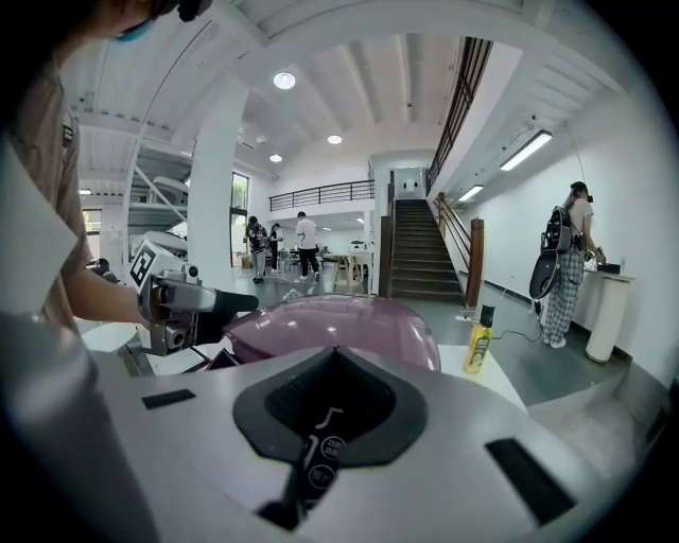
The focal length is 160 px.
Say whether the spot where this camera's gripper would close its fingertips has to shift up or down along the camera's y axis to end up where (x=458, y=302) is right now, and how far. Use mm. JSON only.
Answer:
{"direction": "down", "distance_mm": 474}

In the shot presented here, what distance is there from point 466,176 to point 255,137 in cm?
731.6

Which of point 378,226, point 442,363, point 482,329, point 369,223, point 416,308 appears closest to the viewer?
point 482,329

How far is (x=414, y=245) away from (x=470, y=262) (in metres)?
1.563

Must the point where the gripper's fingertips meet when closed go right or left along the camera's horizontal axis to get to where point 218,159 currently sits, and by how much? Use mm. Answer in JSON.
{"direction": "left", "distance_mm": 884}

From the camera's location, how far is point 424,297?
2.397m

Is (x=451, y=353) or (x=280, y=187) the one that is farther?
(x=280, y=187)

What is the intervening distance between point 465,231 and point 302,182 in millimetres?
7362

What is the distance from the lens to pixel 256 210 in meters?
7.195

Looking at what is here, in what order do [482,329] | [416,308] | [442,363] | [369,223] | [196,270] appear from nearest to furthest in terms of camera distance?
[196,270]
[482,329]
[442,363]
[416,308]
[369,223]

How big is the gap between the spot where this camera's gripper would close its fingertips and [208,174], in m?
1.373

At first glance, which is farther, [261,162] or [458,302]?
[261,162]

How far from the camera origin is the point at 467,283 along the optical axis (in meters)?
2.057

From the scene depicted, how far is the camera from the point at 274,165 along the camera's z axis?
24.259 ft

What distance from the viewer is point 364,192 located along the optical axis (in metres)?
6.477

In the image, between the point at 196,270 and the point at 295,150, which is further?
the point at 295,150

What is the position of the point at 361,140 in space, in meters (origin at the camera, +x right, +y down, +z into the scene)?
(0.957, -5.754, 5.960)

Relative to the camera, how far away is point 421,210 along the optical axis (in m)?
4.713

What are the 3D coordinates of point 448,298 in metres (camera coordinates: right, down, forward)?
(1.745, 0.468, 2.267)

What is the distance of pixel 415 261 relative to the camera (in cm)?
303.1

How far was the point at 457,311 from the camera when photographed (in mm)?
1872

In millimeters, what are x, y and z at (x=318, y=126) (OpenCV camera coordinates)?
(-901, -6152, 5499)

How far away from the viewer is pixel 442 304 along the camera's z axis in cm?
214.3

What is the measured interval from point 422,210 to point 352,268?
371.2 centimetres

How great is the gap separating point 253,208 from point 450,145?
26.411ft

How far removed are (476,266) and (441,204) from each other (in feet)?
7.990

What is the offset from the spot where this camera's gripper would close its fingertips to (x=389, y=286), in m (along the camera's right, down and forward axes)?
(0.817, 0.228, 2.403)
